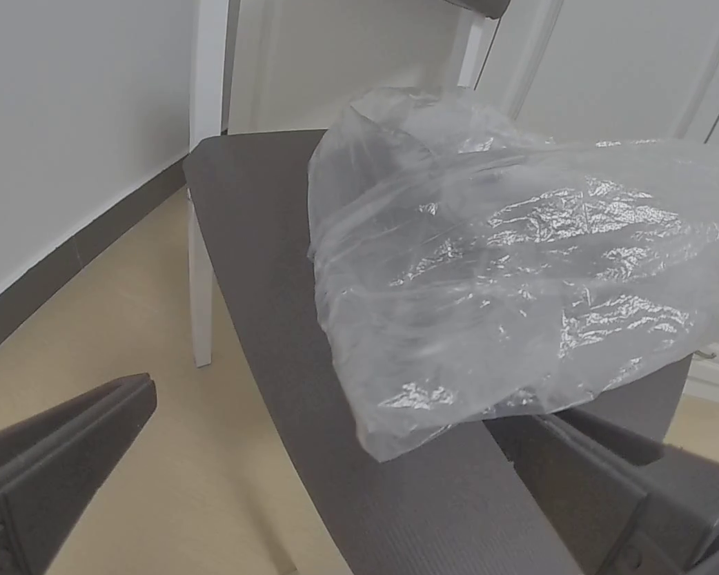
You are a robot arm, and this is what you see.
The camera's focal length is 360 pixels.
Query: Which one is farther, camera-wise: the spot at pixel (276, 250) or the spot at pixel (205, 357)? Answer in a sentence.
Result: Of the spot at pixel (276, 250) and the spot at pixel (205, 357), the one farther from the camera is the spot at pixel (205, 357).
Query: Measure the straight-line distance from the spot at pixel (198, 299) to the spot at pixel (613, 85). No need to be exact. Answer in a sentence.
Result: As the crow flies, the spot at pixel (198, 299) to the spot at pixel (613, 85) is 68 cm.
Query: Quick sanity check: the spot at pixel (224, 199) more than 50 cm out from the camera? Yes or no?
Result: No
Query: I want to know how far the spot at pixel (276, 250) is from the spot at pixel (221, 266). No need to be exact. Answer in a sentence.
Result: Measured in 3D, the distance from the spot at pixel (276, 250) to the spot at pixel (221, 266) is 3 cm.
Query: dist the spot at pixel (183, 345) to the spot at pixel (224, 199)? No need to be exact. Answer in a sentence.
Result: The actual distance between the spot at pixel (183, 345) and the spot at pixel (224, 199) is close to 47 cm.
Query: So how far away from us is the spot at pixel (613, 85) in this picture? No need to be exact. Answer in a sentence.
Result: Relative to the camera, the spot at pixel (613, 85) sits at a depth of 41 cm.
